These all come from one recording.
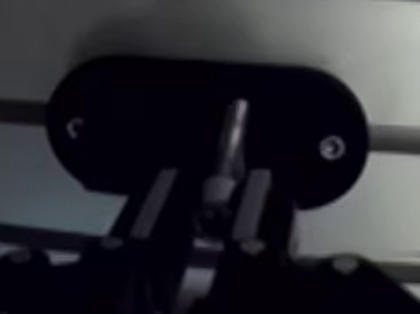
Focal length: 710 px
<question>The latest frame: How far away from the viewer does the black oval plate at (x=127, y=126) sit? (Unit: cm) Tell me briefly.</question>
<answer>Approximately 22.2 centimetres.</answer>
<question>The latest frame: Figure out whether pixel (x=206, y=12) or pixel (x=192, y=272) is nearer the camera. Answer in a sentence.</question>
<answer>It's pixel (x=206, y=12).</answer>
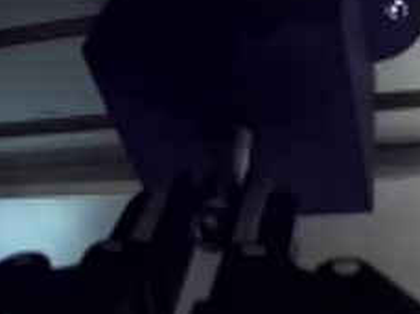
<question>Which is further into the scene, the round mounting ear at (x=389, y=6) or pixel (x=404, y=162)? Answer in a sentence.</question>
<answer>Pixel (x=404, y=162), it's more distant.</answer>
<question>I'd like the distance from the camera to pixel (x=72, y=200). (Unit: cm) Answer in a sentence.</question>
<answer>It's about 34.3 centimetres away.</answer>
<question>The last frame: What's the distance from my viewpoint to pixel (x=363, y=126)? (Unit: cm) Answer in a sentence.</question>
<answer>The depth is 20.8 centimetres.</answer>
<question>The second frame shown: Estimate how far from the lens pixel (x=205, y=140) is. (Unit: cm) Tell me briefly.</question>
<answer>Maybe 21.2 centimetres.</answer>
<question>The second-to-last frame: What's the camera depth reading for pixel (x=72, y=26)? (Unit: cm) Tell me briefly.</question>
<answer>About 22.4 centimetres from the camera.</answer>
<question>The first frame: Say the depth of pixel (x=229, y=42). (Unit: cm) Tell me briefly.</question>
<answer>About 21.7 centimetres from the camera.</answer>
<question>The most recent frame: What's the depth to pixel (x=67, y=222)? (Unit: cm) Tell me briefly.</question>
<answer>35.6 centimetres or so.</answer>
